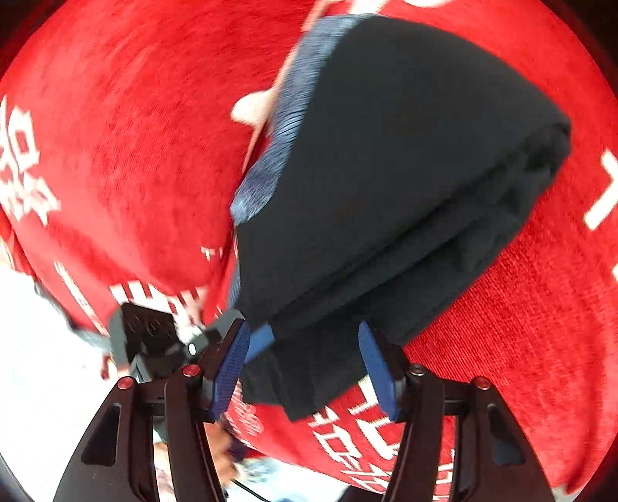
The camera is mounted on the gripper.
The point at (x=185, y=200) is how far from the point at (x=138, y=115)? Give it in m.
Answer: 0.143 meters
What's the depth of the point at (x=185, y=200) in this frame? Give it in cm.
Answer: 30.1 centimeters
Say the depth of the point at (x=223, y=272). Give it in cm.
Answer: 49.1 centimeters
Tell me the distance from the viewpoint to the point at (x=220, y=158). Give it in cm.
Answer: 27.1 centimeters
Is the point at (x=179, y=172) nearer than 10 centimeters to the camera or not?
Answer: no
